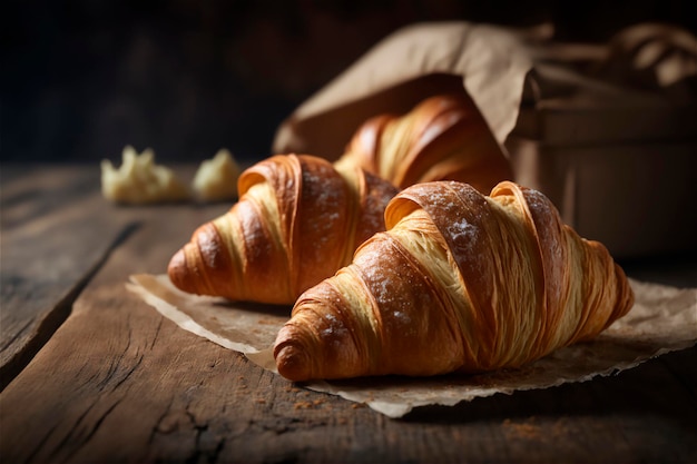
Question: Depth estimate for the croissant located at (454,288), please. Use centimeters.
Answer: 49.5 cm

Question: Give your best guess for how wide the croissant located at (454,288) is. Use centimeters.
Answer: 7.7 cm

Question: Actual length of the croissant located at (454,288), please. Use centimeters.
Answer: 13.6 cm

